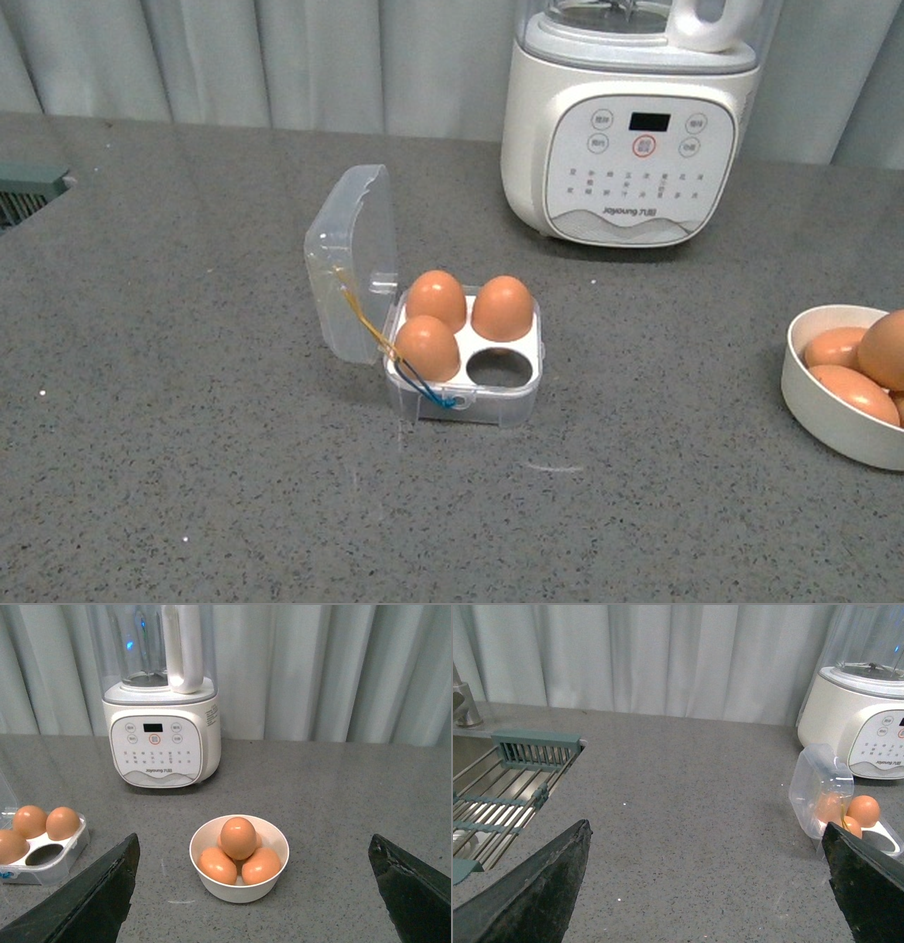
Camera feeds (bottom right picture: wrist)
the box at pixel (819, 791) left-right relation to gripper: right
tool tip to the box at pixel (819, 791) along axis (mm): 204
